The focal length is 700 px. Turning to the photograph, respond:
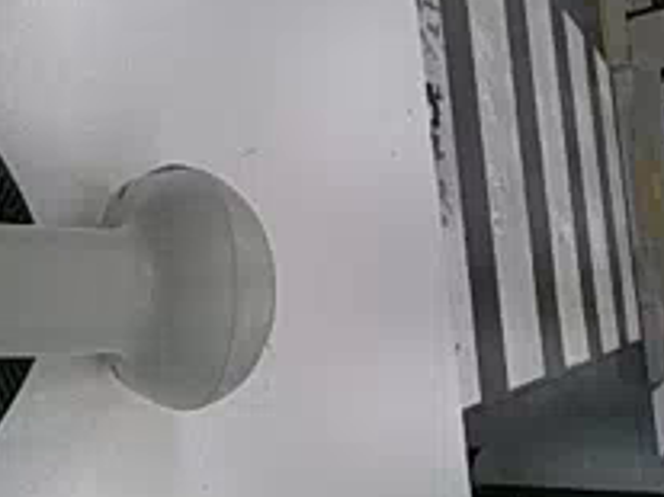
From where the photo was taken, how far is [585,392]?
4070 millimetres

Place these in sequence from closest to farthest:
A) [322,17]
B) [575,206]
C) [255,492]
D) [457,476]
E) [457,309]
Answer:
[255,492], [322,17], [457,476], [457,309], [575,206]

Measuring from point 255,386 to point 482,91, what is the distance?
9.834 ft

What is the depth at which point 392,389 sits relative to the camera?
411mm

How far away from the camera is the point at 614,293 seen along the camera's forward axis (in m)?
5.125

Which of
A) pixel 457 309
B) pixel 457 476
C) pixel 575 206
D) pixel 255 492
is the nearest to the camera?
pixel 255 492

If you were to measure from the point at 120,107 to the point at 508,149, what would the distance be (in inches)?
128.40

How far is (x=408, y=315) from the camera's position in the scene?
0.439 meters

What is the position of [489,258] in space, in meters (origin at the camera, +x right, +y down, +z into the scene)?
(0.631, 0.044, 2.950)

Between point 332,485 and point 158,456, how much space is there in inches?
4.78

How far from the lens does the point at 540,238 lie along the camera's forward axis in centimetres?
365.5

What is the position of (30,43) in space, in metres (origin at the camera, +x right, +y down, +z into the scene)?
(-0.100, -0.069, 0.225)

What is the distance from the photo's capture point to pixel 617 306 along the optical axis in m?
5.149

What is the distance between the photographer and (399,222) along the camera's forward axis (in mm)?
444

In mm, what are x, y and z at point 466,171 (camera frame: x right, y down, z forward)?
(519, -299, 2849)

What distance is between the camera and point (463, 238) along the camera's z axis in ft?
8.888

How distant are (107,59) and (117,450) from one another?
14.3 centimetres

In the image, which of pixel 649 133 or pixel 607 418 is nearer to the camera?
pixel 607 418

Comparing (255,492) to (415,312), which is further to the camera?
(415,312)

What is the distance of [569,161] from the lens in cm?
442.9

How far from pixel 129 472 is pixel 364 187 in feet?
0.744

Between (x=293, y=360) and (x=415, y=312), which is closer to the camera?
(x=293, y=360)

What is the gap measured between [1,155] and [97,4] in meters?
0.076
